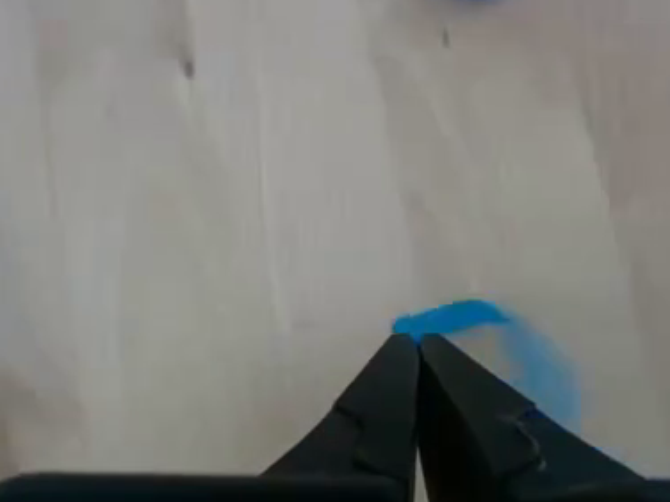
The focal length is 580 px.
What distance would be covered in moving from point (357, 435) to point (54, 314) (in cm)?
12.1

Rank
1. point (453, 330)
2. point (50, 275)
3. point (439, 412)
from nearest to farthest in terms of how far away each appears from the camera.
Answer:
1. point (439, 412)
2. point (453, 330)
3. point (50, 275)

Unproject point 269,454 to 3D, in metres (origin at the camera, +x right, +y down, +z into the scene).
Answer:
(-0.016, 0.051, 0.142)

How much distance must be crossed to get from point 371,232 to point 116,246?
6.9 cm

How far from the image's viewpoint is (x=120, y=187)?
16.1 centimetres

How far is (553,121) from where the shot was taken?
0.142 metres

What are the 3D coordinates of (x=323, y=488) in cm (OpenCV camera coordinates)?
(-0.1, 1.5, 3.5)

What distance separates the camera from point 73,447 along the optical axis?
5.98 inches

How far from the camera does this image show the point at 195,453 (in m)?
0.146

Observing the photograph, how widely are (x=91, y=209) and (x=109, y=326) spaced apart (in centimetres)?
3.3

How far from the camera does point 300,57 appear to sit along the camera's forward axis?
0.515ft

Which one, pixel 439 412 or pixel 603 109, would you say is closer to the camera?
pixel 439 412

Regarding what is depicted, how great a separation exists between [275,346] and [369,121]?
6.3cm

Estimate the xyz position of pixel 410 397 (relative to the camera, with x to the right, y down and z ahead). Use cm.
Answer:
(1.0, 2.0, 7.7)

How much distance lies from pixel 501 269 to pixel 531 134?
0.035 meters

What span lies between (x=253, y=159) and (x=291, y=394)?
2.44 inches

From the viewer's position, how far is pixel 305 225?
5.89 inches

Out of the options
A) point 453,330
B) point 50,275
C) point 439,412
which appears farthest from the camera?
point 50,275

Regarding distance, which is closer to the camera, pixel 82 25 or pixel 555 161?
pixel 555 161

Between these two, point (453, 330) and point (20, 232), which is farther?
point (20, 232)

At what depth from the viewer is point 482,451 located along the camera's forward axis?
6.4 centimetres

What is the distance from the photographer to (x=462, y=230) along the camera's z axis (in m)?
0.142

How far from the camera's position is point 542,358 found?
134 mm
